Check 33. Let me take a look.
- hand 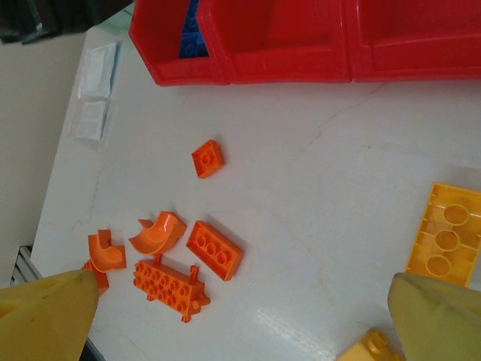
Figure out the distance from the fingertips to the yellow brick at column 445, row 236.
14.6 centimetres
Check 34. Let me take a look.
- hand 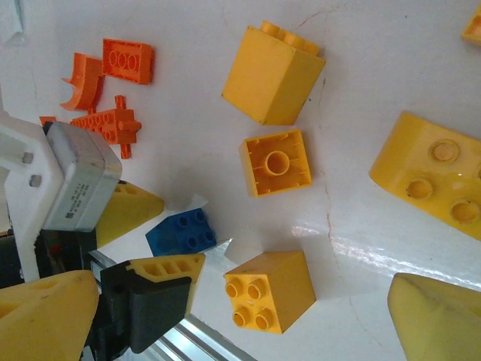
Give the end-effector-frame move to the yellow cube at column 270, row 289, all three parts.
1.4 centimetres to the right, then 4.3 centimetres down, then 3.9 centimetres forward
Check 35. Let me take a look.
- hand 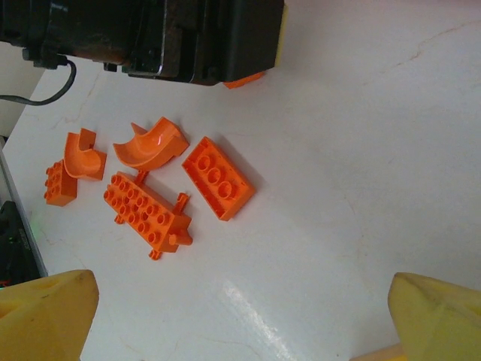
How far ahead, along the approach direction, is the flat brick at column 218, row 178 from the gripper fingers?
12.6 centimetres
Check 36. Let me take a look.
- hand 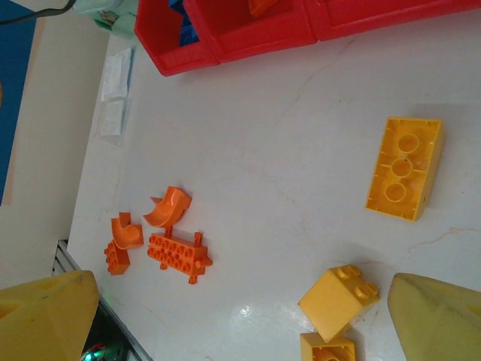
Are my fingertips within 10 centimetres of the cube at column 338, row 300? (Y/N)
N
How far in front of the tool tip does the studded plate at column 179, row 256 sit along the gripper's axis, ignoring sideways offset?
19.8 centimetres
